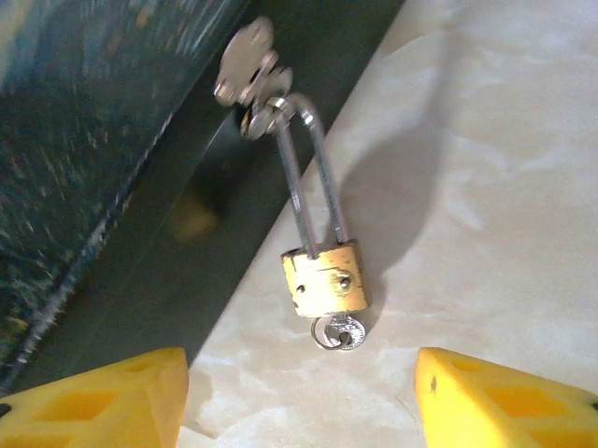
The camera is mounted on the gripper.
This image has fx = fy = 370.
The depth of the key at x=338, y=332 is 15 cm.
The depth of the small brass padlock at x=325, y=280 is 14 cm.
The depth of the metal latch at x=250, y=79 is 10 cm.
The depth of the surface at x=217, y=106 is 9 cm.
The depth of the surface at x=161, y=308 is 12 cm.
